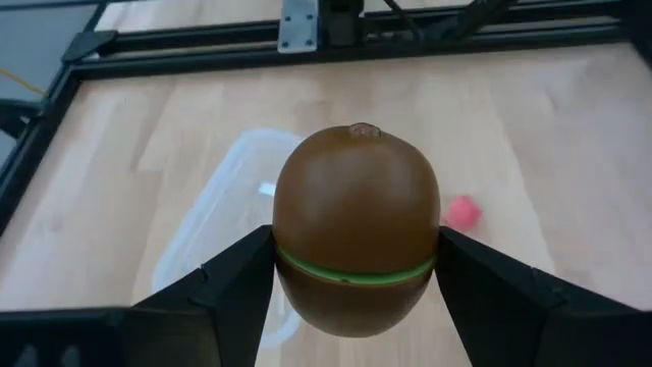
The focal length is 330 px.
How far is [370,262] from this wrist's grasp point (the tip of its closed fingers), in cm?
2.7

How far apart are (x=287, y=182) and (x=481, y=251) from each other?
0.177ft

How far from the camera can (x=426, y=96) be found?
15.31 inches

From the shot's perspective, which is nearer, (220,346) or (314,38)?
(220,346)

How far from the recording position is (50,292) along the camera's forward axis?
0.30 metres

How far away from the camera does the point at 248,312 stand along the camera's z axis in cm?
7.7

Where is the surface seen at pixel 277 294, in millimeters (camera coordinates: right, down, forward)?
(-44, 93, 287)

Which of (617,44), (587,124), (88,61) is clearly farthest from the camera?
(88,61)

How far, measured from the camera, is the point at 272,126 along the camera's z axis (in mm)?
385

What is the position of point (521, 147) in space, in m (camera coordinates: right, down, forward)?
(0.201, -0.041, 0.342)

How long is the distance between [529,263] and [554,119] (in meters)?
0.17

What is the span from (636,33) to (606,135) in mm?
163

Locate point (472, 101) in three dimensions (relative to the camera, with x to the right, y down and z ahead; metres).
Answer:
(0.166, -0.099, 0.379)

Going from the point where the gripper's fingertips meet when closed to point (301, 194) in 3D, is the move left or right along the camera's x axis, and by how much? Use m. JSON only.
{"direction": "left", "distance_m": 0.017}

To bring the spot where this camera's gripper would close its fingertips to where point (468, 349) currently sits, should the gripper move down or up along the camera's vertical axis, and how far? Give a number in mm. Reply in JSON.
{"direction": "down", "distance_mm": 23}

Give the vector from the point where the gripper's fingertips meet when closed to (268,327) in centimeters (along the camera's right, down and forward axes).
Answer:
(-6.0, 9.8, 16.3)

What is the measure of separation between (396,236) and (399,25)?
42.9 centimetres

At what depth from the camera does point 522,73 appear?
0.40 metres

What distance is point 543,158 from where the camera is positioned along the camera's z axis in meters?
0.33

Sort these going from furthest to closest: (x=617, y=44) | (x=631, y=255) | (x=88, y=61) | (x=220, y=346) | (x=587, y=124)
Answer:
(x=88, y=61)
(x=617, y=44)
(x=587, y=124)
(x=631, y=255)
(x=220, y=346)

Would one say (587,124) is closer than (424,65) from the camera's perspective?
Yes

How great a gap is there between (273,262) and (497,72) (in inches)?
16.05

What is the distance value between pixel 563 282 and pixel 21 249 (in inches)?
17.57

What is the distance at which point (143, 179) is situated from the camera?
1.185ft

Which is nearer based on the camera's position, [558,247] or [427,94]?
[558,247]

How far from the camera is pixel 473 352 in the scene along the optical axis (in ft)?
0.27

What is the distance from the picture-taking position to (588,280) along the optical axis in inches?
10.65
